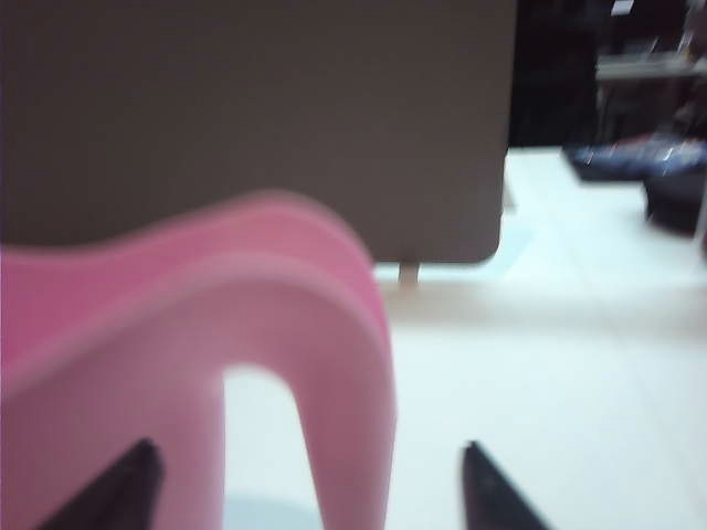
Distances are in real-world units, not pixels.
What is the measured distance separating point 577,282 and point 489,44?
278 millimetres

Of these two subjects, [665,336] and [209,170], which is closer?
[665,336]

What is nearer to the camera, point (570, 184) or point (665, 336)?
point (665, 336)

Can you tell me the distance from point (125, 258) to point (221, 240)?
0.053 metres

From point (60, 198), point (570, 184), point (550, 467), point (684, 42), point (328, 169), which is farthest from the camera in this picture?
point (684, 42)

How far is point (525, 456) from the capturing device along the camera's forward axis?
1.122 ft

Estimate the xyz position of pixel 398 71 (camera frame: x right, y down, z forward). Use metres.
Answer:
(0.037, -0.185, 0.486)

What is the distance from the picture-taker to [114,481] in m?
0.071

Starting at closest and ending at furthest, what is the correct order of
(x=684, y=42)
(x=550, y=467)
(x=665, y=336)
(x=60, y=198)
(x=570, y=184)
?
1. (x=550, y=467)
2. (x=665, y=336)
3. (x=60, y=198)
4. (x=570, y=184)
5. (x=684, y=42)

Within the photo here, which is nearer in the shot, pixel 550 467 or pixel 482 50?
pixel 550 467

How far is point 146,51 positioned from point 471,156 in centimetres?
34.7

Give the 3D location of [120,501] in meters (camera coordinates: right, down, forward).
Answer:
(-0.034, 0.034, 0.071)

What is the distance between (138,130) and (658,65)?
328.6cm

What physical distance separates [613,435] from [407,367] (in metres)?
0.165

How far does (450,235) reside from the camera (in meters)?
0.553

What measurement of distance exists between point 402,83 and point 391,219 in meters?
0.142

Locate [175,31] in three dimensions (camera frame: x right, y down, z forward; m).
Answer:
(-0.183, -0.230, 0.500)

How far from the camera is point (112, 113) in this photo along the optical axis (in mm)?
551

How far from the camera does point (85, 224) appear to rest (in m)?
0.625

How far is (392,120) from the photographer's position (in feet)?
1.661

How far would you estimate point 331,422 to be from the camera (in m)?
0.147

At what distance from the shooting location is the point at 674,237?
0.673 m

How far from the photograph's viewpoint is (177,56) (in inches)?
20.12
